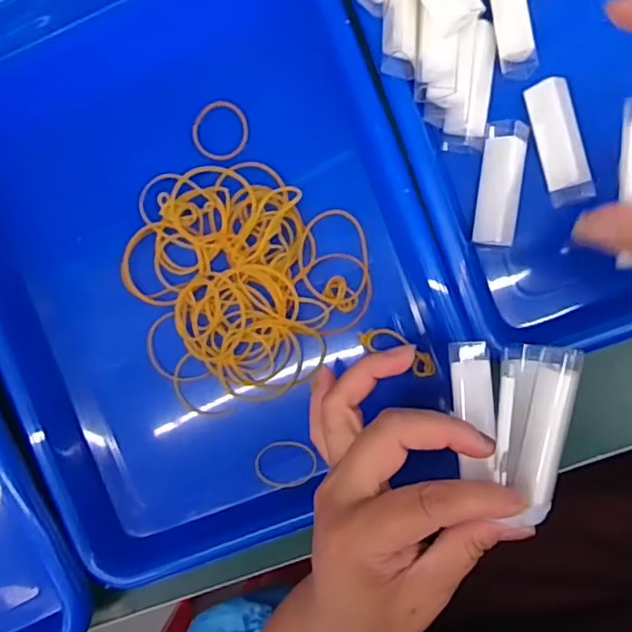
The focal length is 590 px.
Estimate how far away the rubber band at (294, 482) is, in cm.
34.1
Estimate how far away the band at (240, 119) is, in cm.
33.5
